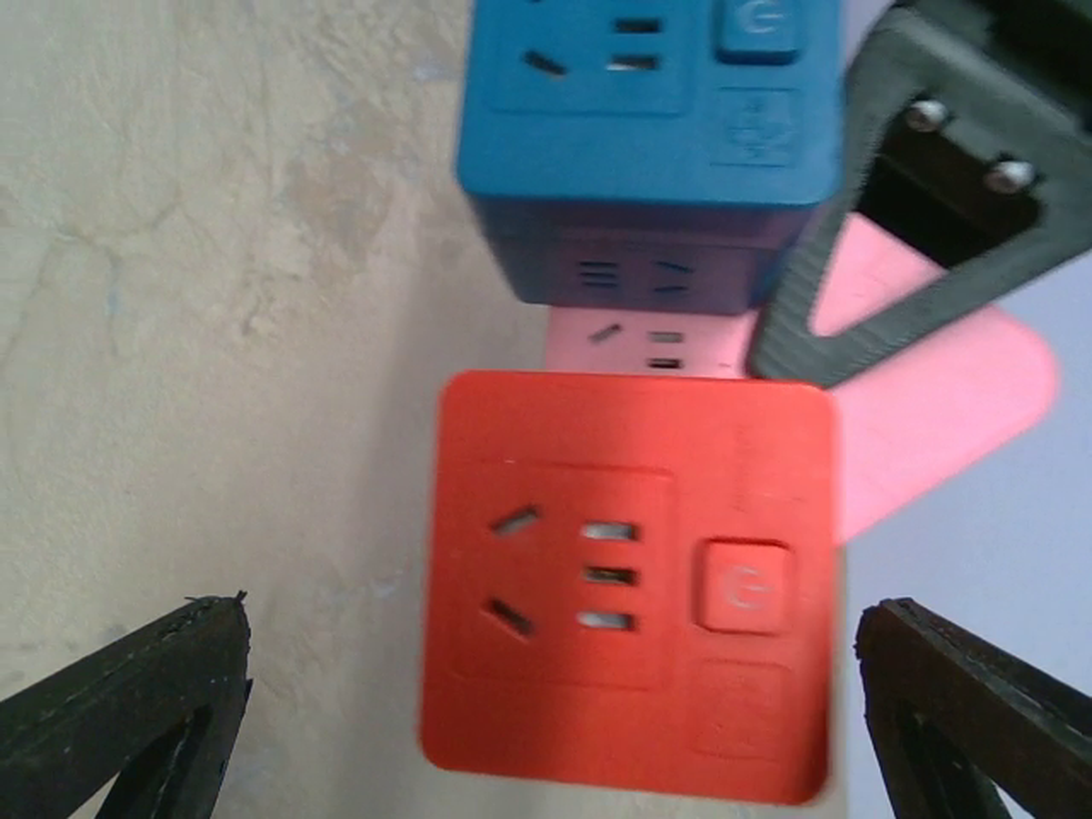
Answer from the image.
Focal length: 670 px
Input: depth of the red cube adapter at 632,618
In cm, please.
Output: 9.5 cm, roughly.
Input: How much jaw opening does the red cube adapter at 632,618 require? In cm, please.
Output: About 5.7 cm, judging by the image.
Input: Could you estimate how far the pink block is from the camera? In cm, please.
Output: About 14.8 cm from the camera.
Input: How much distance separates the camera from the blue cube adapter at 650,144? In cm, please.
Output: About 10.2 cm.
